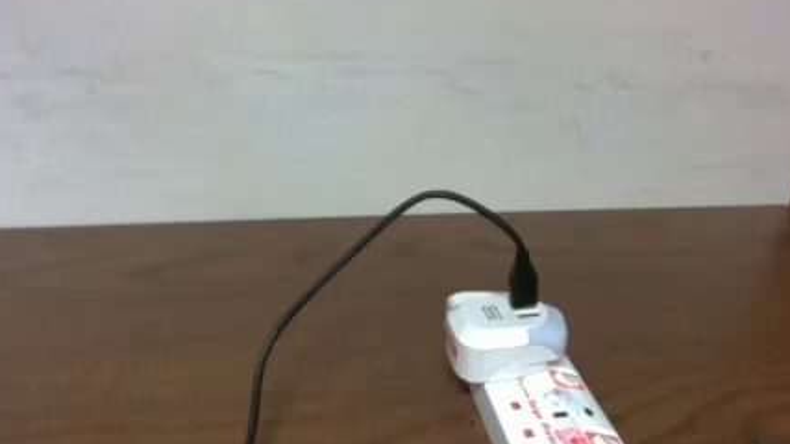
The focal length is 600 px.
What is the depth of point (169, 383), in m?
0.378
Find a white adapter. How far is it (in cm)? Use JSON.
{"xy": [506, 343], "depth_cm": 34.1}
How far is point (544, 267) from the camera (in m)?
0.538
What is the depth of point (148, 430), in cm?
34.3
